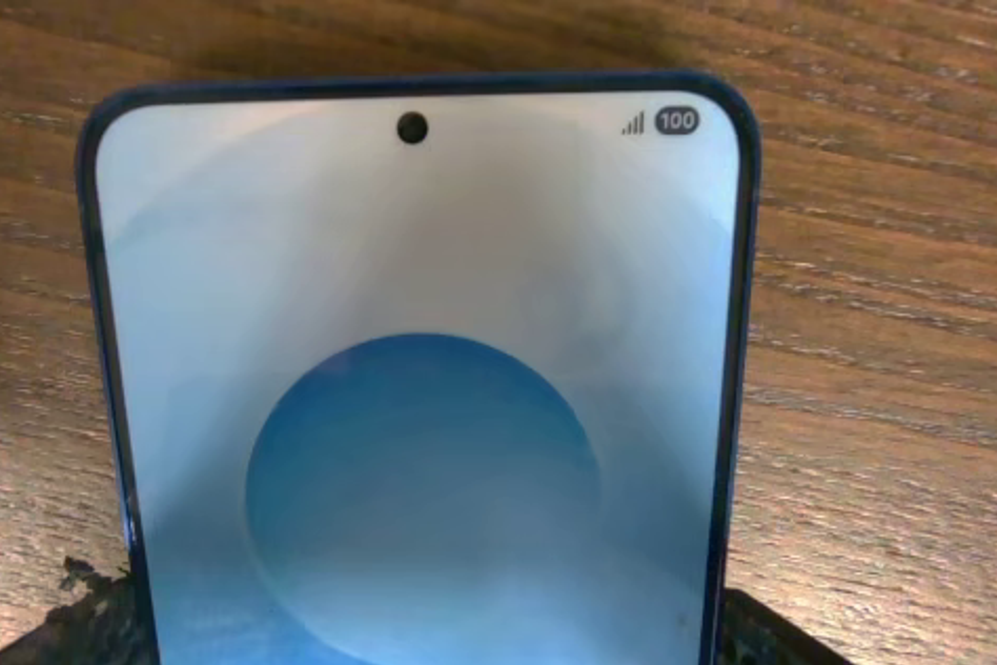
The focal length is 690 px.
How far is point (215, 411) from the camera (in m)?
0.079
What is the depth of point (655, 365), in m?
0.077
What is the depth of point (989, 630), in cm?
9.7
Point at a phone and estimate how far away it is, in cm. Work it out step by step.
Location: (423, 264)
Opposite edges: (110, 415), (737, 415)
Span in pixels = 737 - 110 = 627 px
Actual span ≈ 7.3 cm
Distance from the camera = focal length × actual span / span in pixels = 690 × 7.3 / 627 = 8.0 cm
